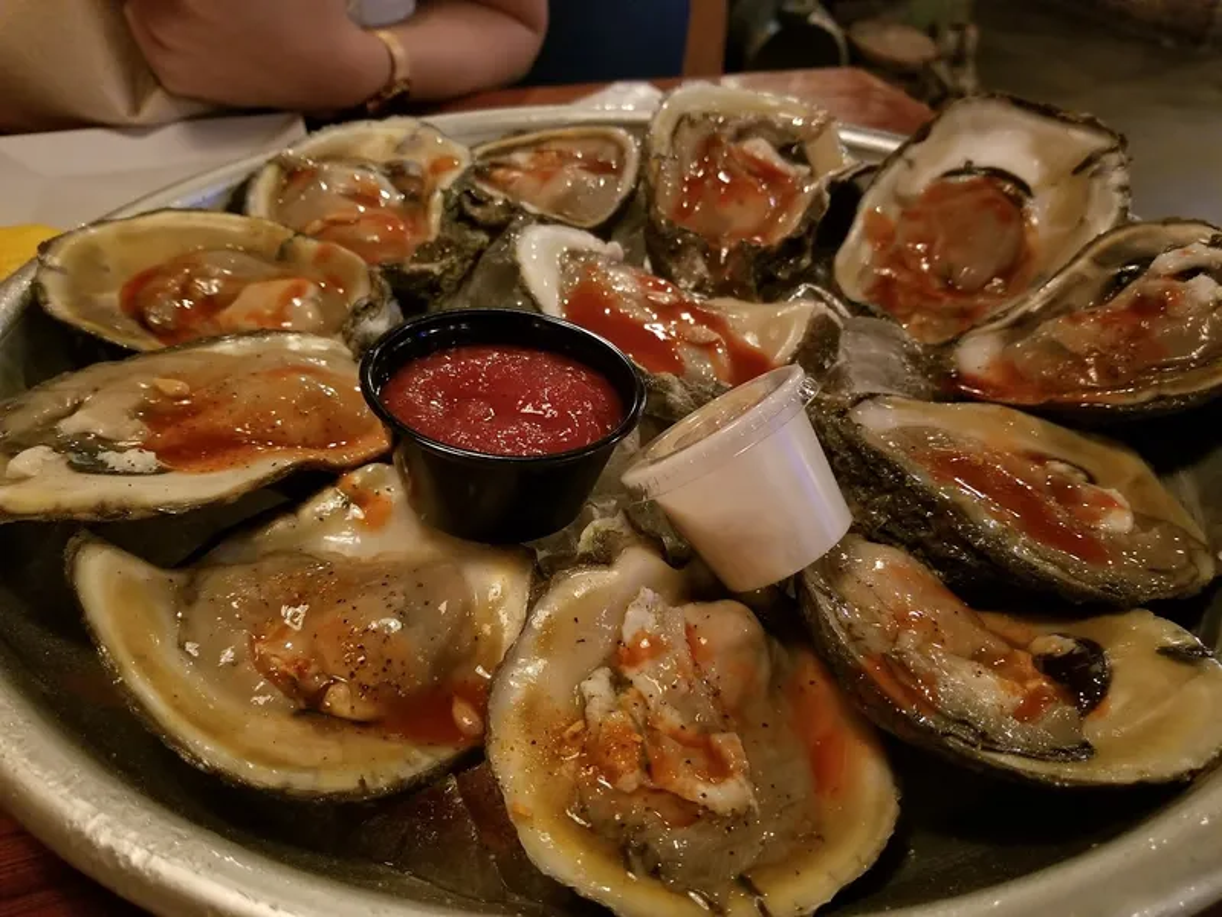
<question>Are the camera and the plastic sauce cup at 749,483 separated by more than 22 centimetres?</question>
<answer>Yes.</answer>
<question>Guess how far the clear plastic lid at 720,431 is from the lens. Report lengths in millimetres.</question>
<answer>I'd estimate 286 millimetres.</answer>
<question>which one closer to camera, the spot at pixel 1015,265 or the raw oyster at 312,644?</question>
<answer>The raw oyster at 312,644 sits closer.</answer>
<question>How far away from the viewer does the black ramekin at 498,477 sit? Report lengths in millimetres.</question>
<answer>Around 297 millimetres.</answer>
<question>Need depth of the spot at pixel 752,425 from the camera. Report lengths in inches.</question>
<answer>The camera is 11.2 inches from the spot at pixel 752,425.</answer>
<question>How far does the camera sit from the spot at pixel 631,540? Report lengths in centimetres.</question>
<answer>Roughly 30.4 centimetres from the viewpoint.</answer>
